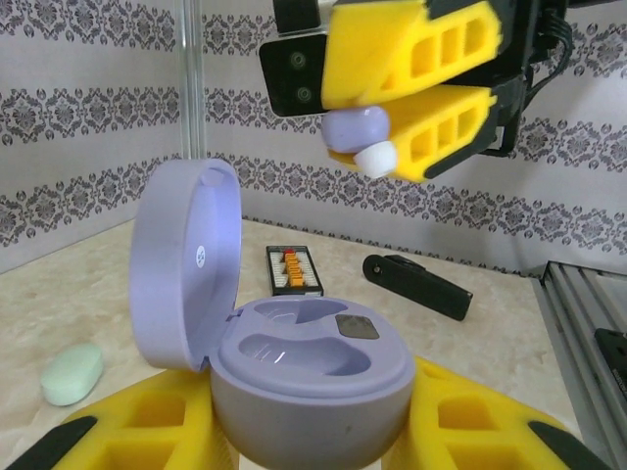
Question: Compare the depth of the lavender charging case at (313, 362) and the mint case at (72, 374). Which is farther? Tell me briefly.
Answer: Looks like the mint case.

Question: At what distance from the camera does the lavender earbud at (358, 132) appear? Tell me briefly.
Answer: Looks like 11.7 cm.

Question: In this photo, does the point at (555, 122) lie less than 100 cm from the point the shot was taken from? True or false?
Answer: True.

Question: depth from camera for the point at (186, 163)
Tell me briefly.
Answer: About 6.8 cm.

